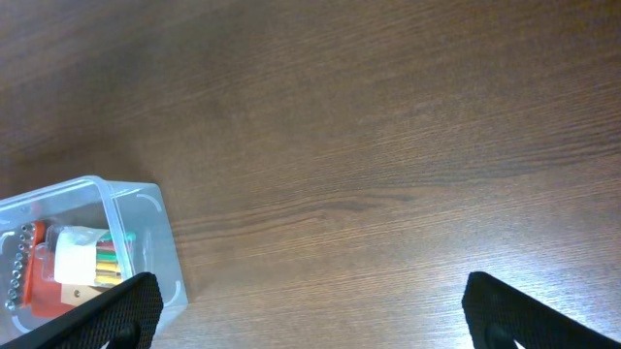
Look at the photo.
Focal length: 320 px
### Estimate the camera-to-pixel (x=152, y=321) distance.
Roughly 3.6 inches.

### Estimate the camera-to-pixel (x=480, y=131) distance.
Roughly 12.9 inches.

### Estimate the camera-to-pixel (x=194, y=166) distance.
Roughly 15.3 inches.

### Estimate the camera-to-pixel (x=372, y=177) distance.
Roughly 13.7 inches.

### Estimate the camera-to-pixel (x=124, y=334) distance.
Roughly 3.2 inches.

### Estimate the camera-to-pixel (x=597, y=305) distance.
Roughly 12.1 inches.

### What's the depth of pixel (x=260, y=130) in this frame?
Roughly 14.7 inches.

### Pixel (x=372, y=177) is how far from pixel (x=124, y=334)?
Roughly 11.6 inches.

